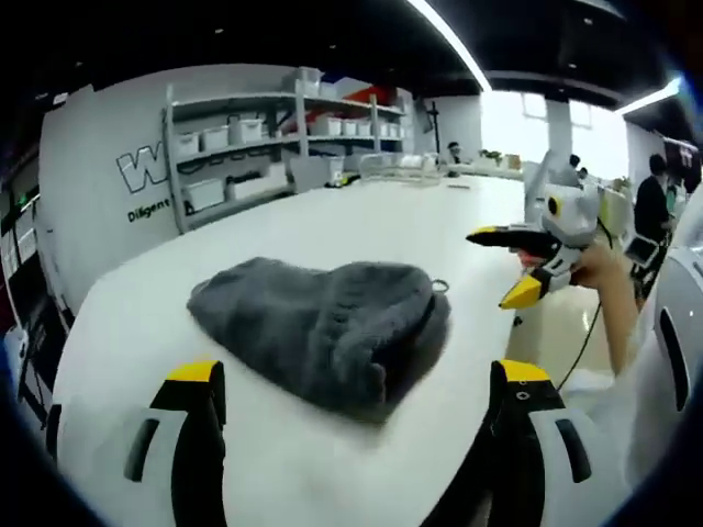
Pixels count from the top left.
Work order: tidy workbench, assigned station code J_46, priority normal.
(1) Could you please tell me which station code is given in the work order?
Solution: Station code J_46
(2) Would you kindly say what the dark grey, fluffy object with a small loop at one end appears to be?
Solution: It appears to be a folded towel or similar cloth with a hanging loop.
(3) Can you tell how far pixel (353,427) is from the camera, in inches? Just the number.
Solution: 5.9
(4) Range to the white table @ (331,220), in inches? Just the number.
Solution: 27.3
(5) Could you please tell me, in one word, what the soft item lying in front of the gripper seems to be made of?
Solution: Fabric
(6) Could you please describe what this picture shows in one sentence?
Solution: A robot's gripper with yellow-tipped fingers faces a dark grey cloth item on a white table, with another yellow-tipped gripper to the right and shelves of white containers against the wall behind.
